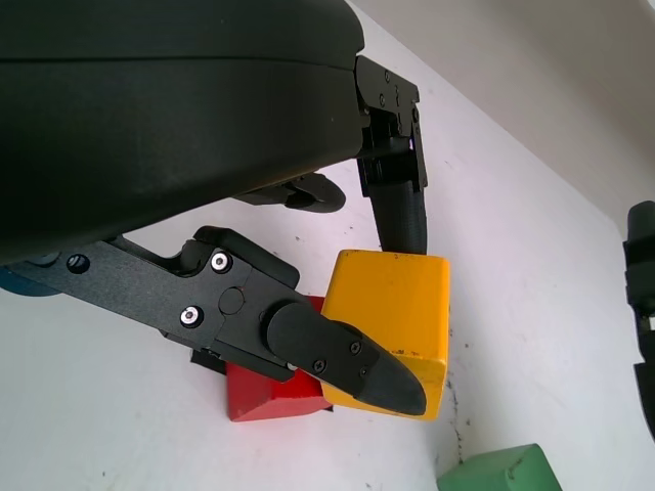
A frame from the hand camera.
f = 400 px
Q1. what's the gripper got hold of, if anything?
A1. a yellow-orange block

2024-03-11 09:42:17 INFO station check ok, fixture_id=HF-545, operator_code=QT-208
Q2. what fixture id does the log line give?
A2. HF-545

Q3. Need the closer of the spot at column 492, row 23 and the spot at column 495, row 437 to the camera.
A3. The spot at column 495, row 437, by the look of it.

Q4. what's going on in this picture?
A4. a black robotic hand is at a yellow-orange block, with a red block behind it and a green block near the bottom edge, all on a white surface.

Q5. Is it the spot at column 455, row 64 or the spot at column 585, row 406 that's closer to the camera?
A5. The spot at column 585, row 406 is closer.

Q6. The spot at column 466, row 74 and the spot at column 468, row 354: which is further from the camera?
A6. It would be the spot at column 466, row 74.

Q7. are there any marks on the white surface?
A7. yes, it has some dark specks and scuff marks.

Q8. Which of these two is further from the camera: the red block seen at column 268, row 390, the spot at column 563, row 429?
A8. The spot at column 563, row 429, by depth.

